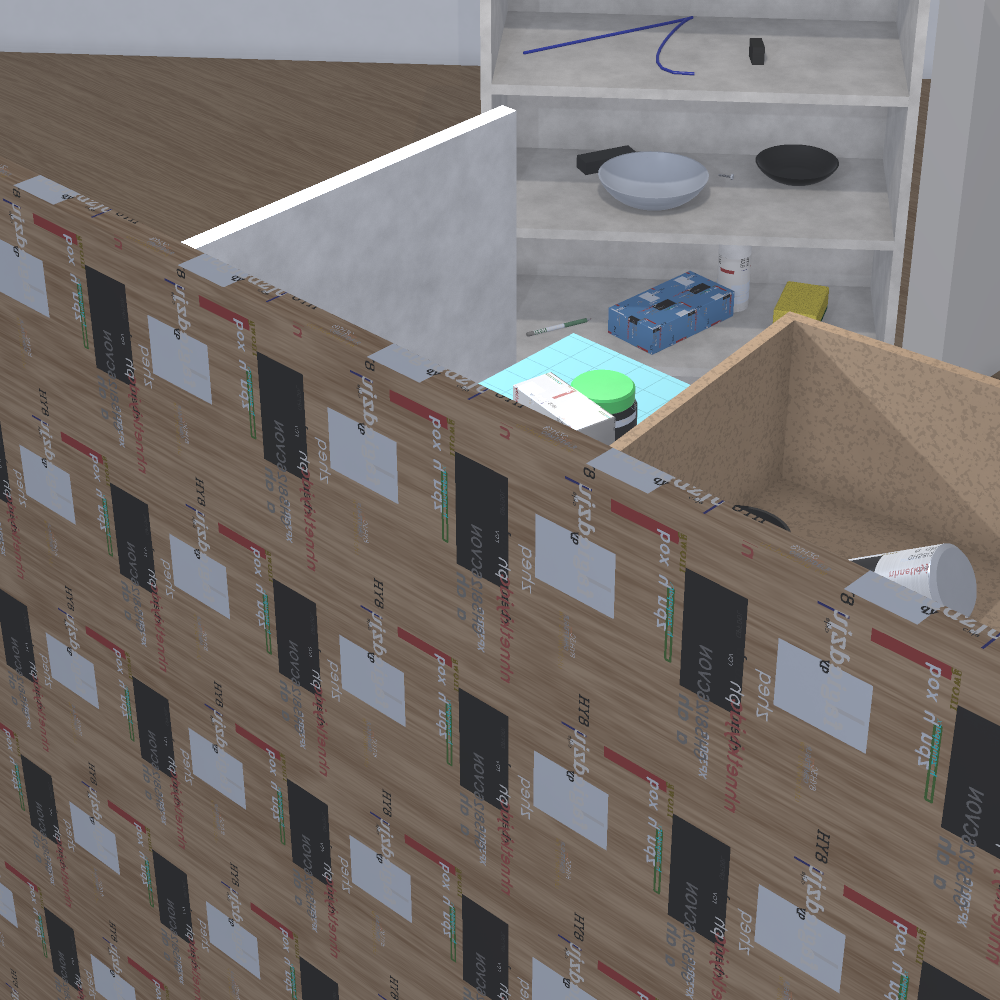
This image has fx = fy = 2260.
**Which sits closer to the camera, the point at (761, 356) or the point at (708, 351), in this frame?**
point at (761, 356)

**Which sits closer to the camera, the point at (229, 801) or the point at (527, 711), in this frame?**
point at (527, 711)

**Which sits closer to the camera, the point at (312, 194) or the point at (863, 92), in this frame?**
point at (312, 194)

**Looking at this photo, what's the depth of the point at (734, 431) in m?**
1.99

